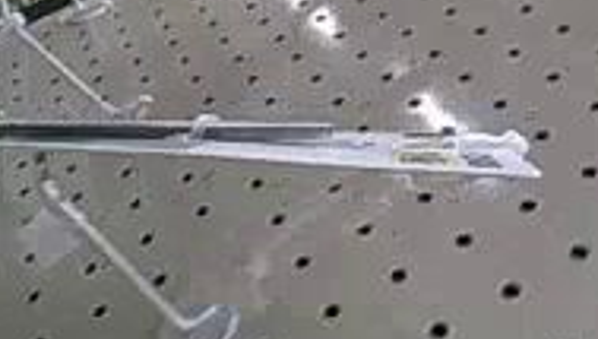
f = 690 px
Question: how far the point at (147,45) from the point at (482,245)
Use inches. Return JSON.
Answer: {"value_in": 11.6}

Question: Does the point at (289,115) lie farther from the camera than the point at (482,245)? Return JSON.
Answer: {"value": true}

Question: Is the point at (147,45) more than 33 inches from where the picture was taken? Return JSON.
Answer: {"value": false}

